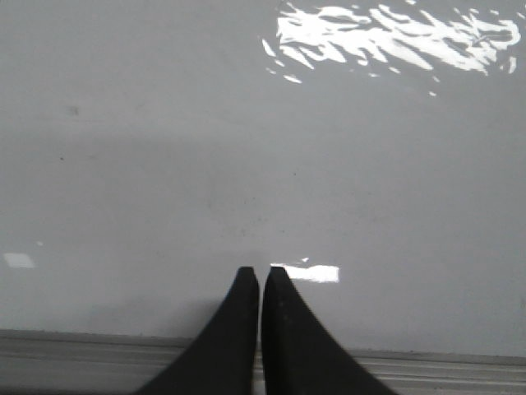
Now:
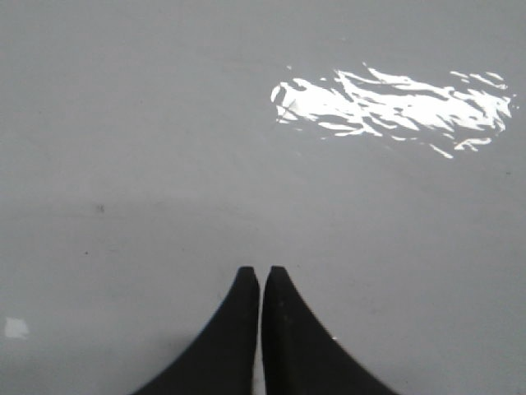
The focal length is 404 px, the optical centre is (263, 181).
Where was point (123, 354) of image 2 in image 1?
[106, 262]
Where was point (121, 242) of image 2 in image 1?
[97, 144]
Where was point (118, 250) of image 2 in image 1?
[95, 153]
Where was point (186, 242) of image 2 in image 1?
[171, 145]
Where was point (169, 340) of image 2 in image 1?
[155, 247]
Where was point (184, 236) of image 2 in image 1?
[168, 139]
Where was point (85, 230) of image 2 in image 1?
[55, 130]
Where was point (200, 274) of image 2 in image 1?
[187, 180]
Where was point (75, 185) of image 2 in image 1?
[41, 80]
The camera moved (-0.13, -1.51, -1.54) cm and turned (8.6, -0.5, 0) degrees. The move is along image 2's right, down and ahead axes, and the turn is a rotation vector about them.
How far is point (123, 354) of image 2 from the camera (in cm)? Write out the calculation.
In image 1: (106, 262)
Lens distortion: small
Without the rotation = (106, 262) rotated by (-8.6, 0.5, 0) degrees = (103, 327)
Disparity in y = 327 − 354 = -27 px
Pixels from centre = 327 − 181 = 146 px
Depth = (focal length × move down − pixels from centre × move ahead) ÷ disparity = (404 × (-1.51) − 146 × (-1.54)) ÷ (-27) = (-610.04 − (-224.84)) ÷ (-27) = -385.2 ÷ (-27) = 14.3 cm
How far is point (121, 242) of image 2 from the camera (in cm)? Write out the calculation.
In image 1: (97, 144)
Lens distortion: small
Without the rotation = (97, 144) rotated by (-8.6, 0.5, 0) degrees = (102, 205)
Disparity in y = 205 − 242 = -37 px
Pixels from centre = 205 − 181 = 24 px
Depth = (focal length × move down − pixels from centre × move ahead) ÷ disparity = (404 × (-1.51) − 24 × (-1.54)) ÷ (-37) = (-610.04 − (-36.96)) ÷ (-37) = -573.08 ÷ (-37) = 15.5 cm
